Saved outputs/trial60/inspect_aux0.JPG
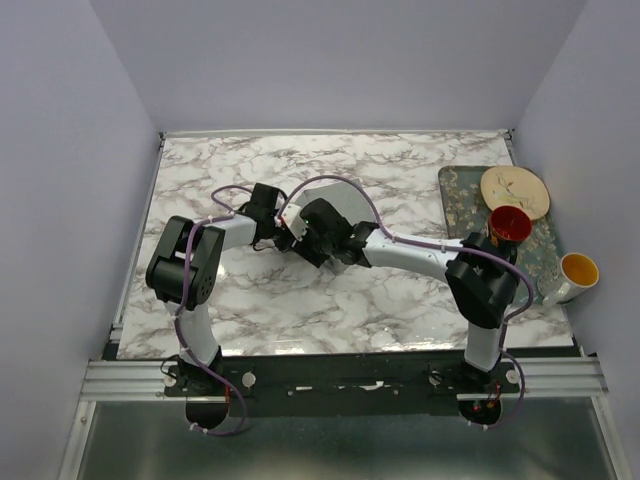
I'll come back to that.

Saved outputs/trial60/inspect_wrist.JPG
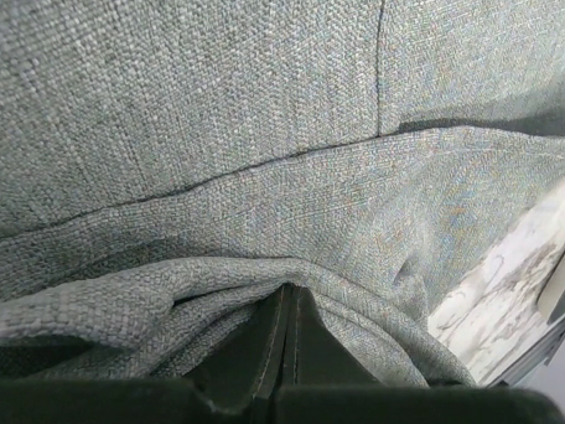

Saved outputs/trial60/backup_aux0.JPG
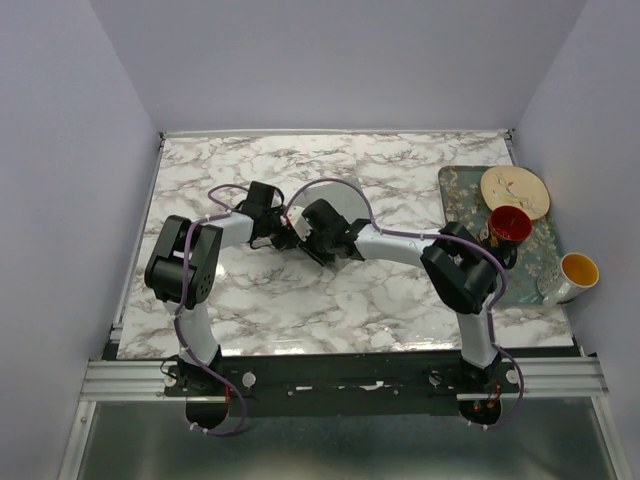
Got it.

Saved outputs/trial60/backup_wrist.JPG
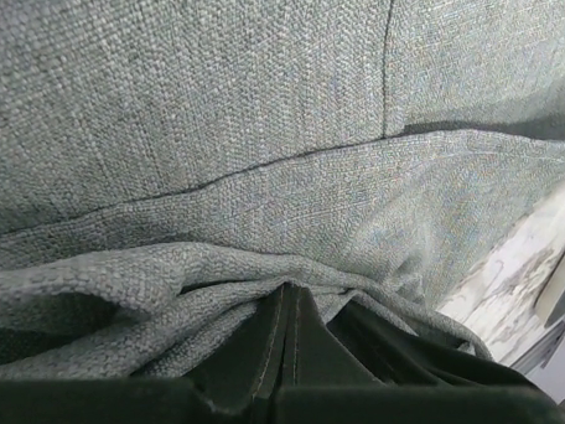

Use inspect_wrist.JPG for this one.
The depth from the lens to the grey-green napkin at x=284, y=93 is 11.5 centimeters.
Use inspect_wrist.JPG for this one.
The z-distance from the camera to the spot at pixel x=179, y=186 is 11.0 centimeters.
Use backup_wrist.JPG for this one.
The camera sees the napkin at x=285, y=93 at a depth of 11.5 centimeters.
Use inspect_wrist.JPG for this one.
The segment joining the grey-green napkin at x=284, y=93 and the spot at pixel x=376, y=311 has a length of 9.0 centimeters.
